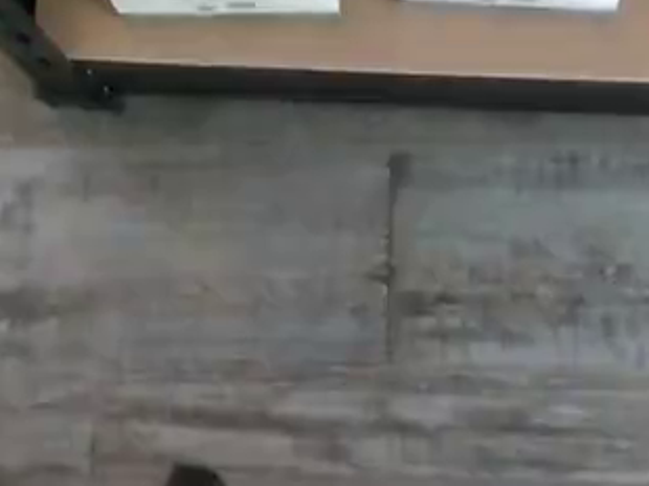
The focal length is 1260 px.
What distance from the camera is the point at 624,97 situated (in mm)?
744

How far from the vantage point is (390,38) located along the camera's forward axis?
72.4 centimetres

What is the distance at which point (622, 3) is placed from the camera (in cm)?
71.7

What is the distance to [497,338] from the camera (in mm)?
765

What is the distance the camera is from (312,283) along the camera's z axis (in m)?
0.783

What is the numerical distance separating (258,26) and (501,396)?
10.31 inches

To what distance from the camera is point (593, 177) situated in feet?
2.549

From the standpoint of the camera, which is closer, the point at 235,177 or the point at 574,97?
the point at 574,97

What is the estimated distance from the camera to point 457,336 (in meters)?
0.768

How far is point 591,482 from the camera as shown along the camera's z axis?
29.35 inches

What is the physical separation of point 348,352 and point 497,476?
4.64 inches

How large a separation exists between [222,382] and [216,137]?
154 mm

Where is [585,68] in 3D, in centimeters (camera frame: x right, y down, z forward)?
(14.8, -9.9, 71.3)

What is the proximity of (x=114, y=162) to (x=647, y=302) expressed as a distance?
344mm

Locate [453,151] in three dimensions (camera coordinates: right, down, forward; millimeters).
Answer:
(81, -57, 788)

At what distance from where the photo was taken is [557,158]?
30.75 inches

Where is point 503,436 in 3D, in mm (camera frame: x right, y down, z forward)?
(108, 117, 755)

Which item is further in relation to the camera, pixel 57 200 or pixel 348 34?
pixel 57 200

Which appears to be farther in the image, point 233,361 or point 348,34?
point 233,361

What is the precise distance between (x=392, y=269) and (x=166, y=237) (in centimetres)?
14.3

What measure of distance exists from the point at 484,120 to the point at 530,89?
58 millimetres
